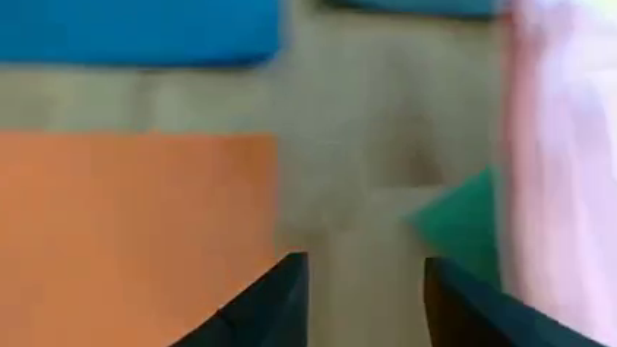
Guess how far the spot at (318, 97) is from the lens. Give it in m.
0.24m.
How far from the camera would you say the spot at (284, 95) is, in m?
0.23m.
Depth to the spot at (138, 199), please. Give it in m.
0.20m.
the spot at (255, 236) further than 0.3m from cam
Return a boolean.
False
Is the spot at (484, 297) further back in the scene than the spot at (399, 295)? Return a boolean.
False
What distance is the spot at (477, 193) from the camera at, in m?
0.22m.
